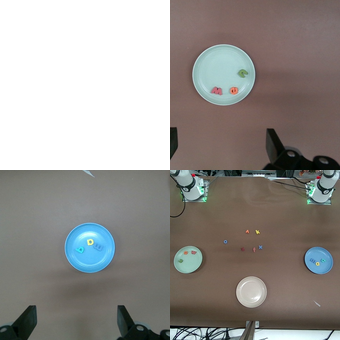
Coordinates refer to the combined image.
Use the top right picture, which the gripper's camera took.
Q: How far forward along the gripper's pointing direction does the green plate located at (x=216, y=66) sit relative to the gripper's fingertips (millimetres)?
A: 335 millimetres.
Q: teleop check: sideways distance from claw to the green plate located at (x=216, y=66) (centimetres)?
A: Left by 3.8 centimetres.
